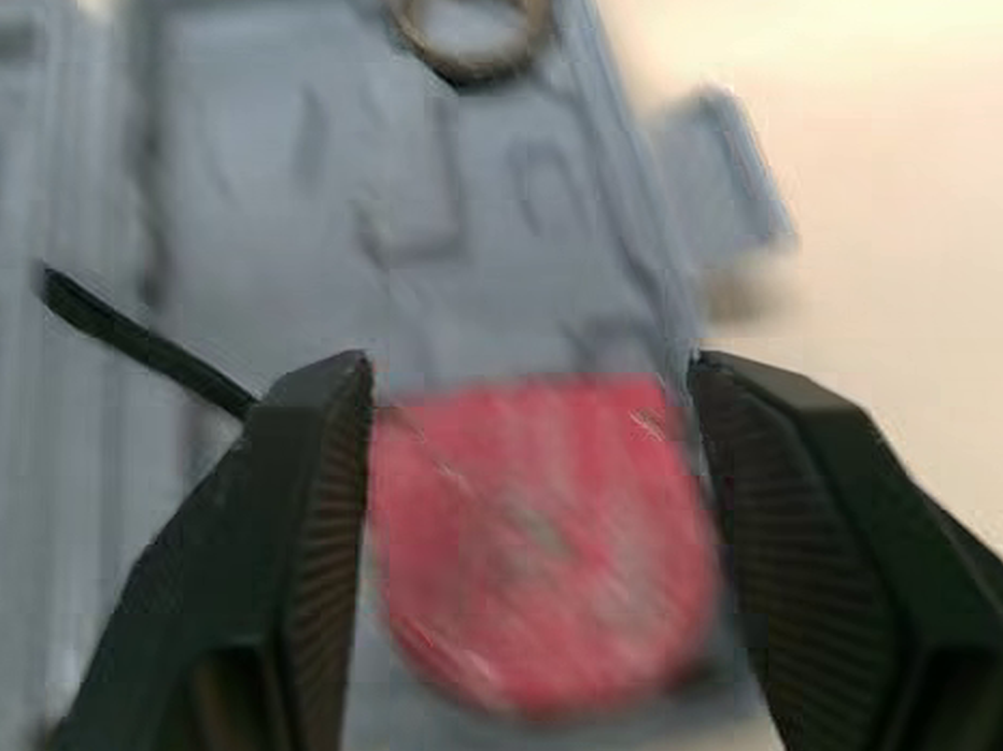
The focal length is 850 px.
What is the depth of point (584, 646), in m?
0.14
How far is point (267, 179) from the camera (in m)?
0.20
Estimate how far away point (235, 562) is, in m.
0.07
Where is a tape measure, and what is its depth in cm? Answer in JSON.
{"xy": [534, 530], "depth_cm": 14.9}
